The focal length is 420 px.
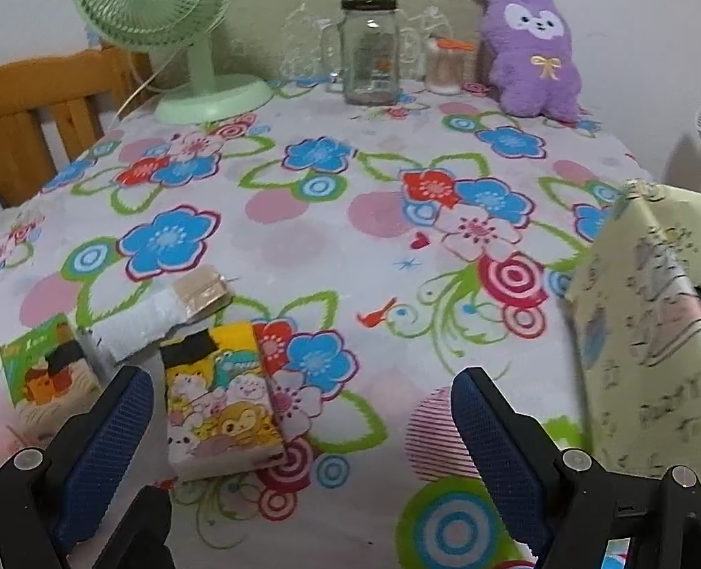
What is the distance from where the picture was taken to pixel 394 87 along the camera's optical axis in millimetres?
498

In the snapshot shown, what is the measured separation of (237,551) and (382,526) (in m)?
0.06

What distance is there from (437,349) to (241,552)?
0.476ft

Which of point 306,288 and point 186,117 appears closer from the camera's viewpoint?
point 306,288

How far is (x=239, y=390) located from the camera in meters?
0.18

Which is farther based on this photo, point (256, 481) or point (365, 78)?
point (365, 78)

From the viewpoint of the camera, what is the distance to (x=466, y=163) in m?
0.39

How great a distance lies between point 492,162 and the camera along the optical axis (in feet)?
1.29

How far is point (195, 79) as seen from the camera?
1.660 ft

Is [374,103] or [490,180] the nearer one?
[490,180]

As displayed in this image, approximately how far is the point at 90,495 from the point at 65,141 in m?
0.85

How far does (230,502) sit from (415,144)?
14.68 inches

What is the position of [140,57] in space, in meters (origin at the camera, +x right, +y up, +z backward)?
(-0.343, 0.379, -0.568)

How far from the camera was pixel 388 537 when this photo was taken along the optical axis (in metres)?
0.16

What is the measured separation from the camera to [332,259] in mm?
287

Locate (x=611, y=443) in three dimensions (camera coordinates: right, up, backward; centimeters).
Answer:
(11.8, -7.2, -15.3)

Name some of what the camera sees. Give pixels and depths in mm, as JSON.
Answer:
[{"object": "green-orange pack", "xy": [48, 371], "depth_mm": 182}, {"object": "white wrapped pack", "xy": [161, 313], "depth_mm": 228}, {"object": "small jar", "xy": [446, 63], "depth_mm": 517}, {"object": "purple plush", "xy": [535, 53], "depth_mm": 455}, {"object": "yellow cartoon tissue pack", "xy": [223, 399], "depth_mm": 177}, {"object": "pale green fabric basket", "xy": [641, 358], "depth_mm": 142}]

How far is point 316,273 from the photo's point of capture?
0.28 m
